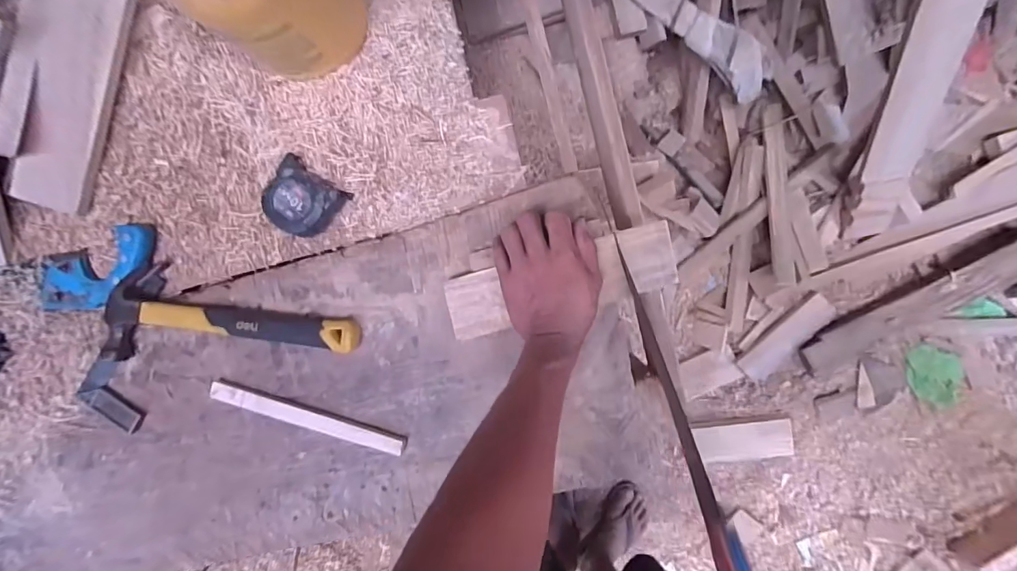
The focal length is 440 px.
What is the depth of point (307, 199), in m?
0.54
